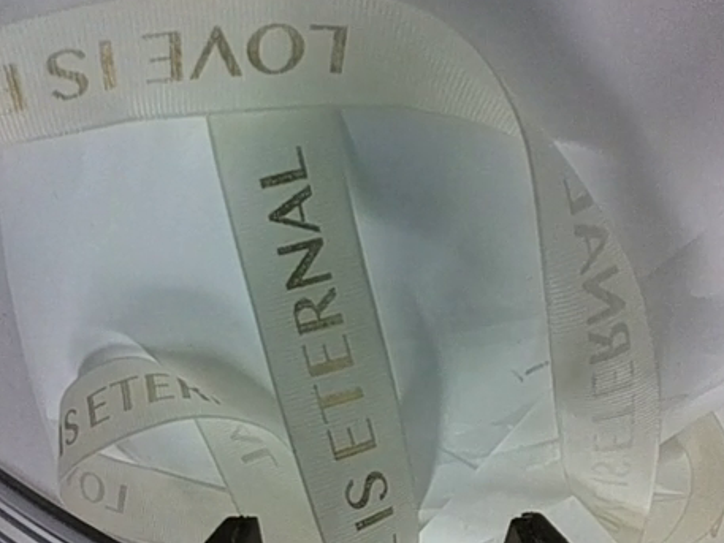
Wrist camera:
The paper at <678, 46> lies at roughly 11.4 centimetres from the camera.
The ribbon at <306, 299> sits 10.9 centimetres from the camera.
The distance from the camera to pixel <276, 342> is 10.6 centimetres.
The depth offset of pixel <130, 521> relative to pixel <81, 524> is -9.8 centimetres.
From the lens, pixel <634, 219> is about 13.3 centimetres away.
